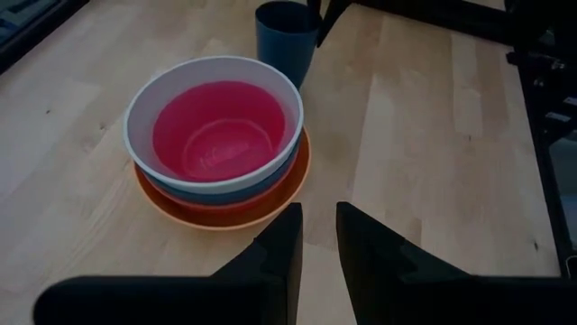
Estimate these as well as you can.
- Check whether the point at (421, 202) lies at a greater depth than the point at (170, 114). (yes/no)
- yes
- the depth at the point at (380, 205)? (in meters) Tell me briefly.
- Looks like 0.348 meters.
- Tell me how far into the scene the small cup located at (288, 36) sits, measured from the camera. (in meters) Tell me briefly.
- Roughly 0.320 meters.
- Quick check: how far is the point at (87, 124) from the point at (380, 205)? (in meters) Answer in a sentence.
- I'd say 0.373 meters.
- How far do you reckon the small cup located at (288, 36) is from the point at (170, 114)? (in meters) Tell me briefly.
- Somewhere around 0.150 meters.
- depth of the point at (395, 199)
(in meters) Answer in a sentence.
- I'd say 0.354 meters.
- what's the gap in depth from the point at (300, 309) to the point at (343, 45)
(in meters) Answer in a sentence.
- The point at (343, 45) sits 0.219 meters further back.
